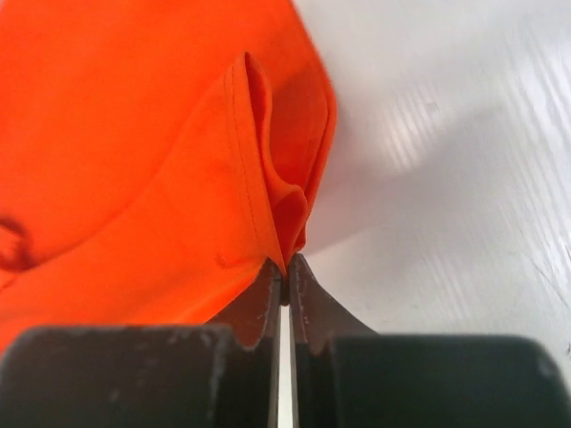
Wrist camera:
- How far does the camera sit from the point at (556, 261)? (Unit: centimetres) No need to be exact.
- 18 centimetres
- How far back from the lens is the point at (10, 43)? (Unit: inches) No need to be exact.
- 11 inches
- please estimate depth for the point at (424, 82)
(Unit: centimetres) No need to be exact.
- 19 centimetres
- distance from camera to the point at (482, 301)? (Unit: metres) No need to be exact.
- 0.20 metres
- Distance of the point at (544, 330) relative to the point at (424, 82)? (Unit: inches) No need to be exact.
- 6 inches
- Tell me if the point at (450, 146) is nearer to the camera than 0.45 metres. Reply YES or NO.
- YES
